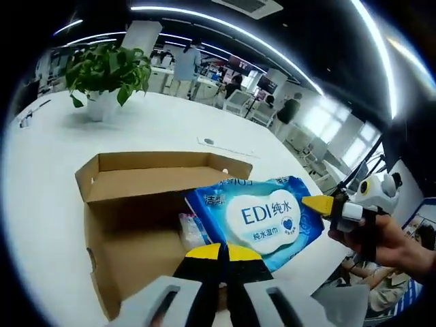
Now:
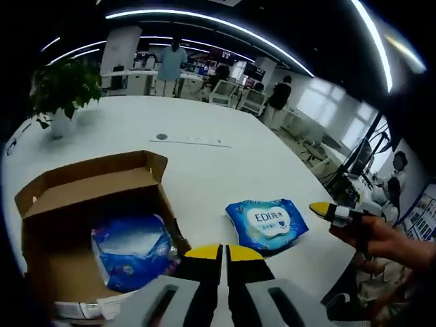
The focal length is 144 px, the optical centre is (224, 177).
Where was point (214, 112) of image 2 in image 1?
[240, 124]
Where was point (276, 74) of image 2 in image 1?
[286, 88]
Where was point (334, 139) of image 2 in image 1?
[335, 157]
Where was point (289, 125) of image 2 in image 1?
[293, 139]
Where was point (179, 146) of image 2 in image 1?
[225, 152]
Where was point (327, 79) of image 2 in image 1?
[335, 99]
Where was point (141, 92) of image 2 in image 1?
[157, 89]
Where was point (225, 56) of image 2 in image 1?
[241, 66]
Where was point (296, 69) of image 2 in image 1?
[306, 86]
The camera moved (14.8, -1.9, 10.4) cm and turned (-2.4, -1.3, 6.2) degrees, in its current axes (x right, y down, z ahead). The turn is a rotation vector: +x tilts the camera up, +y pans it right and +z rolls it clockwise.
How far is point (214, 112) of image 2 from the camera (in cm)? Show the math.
In image 1: (240, 124)
Lens distortion: too large to triangulate
Estimated depth: about 80.5 cm
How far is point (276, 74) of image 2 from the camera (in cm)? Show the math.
In image 1: (286, 88)
Lens distortion: too large to triangulate
Estimated depth: about 424.1 cm
